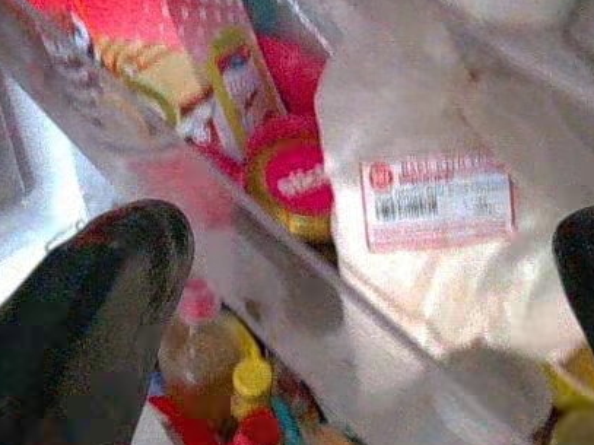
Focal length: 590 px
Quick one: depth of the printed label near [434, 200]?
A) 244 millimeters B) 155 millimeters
A
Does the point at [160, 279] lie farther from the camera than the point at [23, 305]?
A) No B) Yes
B
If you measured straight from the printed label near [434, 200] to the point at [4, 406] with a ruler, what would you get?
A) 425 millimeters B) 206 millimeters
B
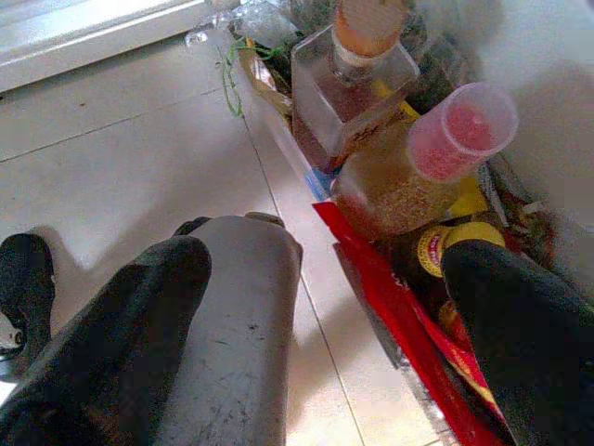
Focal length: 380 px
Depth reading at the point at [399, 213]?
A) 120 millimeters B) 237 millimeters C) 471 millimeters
B
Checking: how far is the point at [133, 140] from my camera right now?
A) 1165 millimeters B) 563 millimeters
B
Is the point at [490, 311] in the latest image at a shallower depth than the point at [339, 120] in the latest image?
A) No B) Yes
B
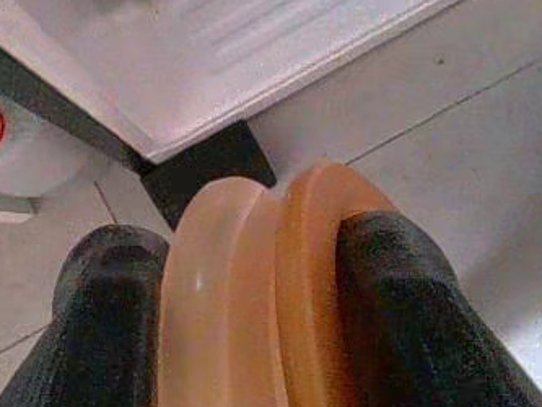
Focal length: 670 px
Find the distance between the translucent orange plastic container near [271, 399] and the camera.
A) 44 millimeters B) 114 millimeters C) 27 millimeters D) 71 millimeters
D
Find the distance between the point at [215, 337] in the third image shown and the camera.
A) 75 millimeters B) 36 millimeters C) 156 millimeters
A
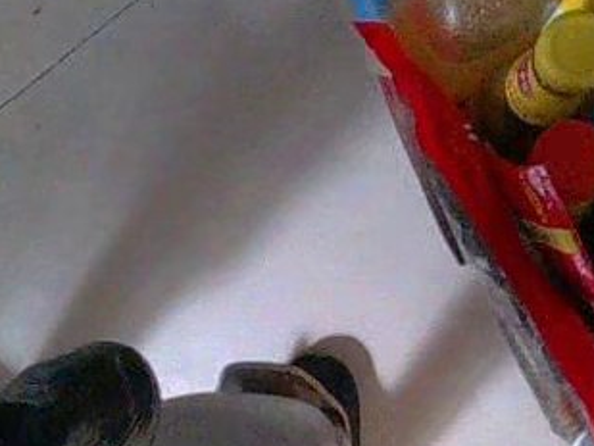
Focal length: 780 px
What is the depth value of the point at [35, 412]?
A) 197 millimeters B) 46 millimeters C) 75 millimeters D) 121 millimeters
C
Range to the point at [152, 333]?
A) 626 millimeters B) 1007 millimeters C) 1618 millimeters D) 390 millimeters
A
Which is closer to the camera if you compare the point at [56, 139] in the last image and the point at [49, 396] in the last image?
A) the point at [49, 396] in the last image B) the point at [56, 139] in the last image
A
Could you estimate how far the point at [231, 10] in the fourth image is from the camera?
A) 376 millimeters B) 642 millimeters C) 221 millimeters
B
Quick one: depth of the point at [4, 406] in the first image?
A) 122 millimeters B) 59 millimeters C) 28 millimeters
B
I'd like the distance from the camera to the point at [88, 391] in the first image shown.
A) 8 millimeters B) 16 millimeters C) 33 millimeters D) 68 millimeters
D
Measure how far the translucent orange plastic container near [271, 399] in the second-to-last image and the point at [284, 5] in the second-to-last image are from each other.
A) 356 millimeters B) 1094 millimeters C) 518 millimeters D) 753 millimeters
C
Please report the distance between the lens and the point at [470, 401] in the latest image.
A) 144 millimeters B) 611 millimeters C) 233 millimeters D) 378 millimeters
B
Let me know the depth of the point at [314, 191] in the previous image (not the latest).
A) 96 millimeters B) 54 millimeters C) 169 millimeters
A
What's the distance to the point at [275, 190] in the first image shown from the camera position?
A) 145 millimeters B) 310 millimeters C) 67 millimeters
B
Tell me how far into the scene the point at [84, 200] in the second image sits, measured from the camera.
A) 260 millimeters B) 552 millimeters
B
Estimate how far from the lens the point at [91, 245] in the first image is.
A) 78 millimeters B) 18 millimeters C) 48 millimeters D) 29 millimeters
A
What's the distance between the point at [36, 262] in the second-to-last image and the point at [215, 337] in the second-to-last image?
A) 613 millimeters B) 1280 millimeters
A
